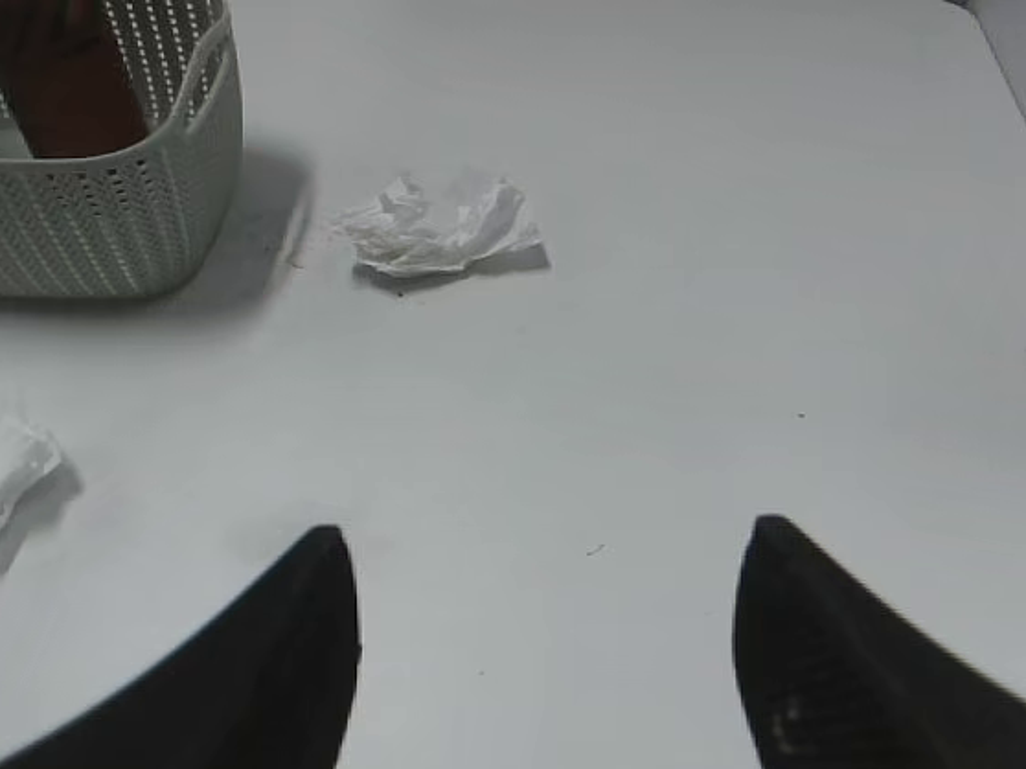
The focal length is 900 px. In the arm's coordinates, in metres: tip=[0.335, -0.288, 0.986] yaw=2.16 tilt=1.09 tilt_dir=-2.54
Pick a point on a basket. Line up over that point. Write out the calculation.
Basket: at (79, 205)
Going straight down, the gripper lands: below the image
Offset right in the image ~ -0.184 m
Offset up in the image ~ 0.235 m
Image right, in the arm's axes = (cos(yaw), sin(yaw)) = (cos(2.16), sin(2.16)) = (-0.556, 0.831)
Image up, in the arm's axes = (-sin(yaw), cos(yaw)) = (-0.831, -0.556)
Move = offset right * image right + offset up * image up = -0.184 * (-0.556, 0.831) + 0.235 * (-0.831, -0.556) = (-0.093, -0.284) m
New position = tip + move = (0.335, -0.288) + (-0.093, -0.284) = (0.242, -0.572) m
Distance to move = sqrt((-0.093)**2 + (-0.284)**2) = 0.299 m
Already lined up (within 0.02 m)? 0.299 >= 0.02, so no
